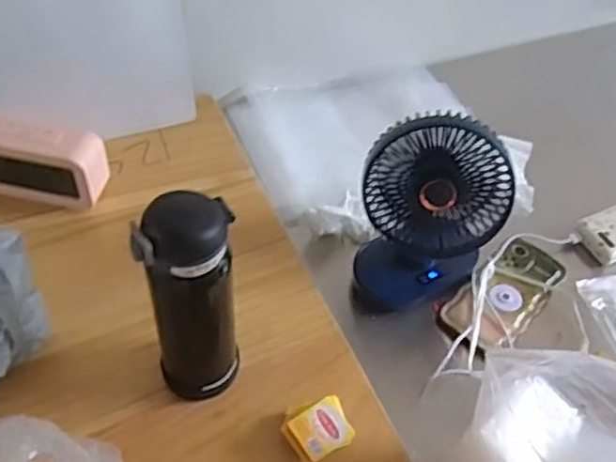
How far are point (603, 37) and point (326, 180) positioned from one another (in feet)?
1.96

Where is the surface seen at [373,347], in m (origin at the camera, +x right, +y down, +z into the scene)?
(0.071, 0.127, 0.746)

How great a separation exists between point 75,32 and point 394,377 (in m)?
0.49

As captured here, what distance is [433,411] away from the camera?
71.2 cm

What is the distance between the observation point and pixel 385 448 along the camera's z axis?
1.934 feet

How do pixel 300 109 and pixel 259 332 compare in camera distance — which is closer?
pixel 259 332

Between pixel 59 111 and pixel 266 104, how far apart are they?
26.7 centimetres

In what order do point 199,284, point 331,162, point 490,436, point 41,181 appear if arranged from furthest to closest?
point 331,162 → point 41,181 → point 199,284 → point 490,436

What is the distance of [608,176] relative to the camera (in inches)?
44.33

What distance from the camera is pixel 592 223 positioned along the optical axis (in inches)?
32.33

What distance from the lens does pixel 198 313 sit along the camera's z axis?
0.53m

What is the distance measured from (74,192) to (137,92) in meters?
0.14

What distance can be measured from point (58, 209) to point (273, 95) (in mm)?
334

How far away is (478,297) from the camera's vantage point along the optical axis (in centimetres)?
73.6

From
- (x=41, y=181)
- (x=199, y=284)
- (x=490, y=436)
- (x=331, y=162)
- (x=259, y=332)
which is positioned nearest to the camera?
(x=490, y=436)

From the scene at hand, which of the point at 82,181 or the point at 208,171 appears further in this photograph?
the point at 208,171

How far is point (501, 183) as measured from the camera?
27.26 inches

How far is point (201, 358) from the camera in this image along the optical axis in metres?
0.57

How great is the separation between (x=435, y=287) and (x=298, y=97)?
0.35 meters

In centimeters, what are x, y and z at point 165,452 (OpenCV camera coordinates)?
(-11.7, 18.3, 57.6)

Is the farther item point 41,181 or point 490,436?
point 41,181

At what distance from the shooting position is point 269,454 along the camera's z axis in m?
0.59

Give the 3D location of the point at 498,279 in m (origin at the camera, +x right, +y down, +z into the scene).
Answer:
(0.213, 0.054, 0.763)
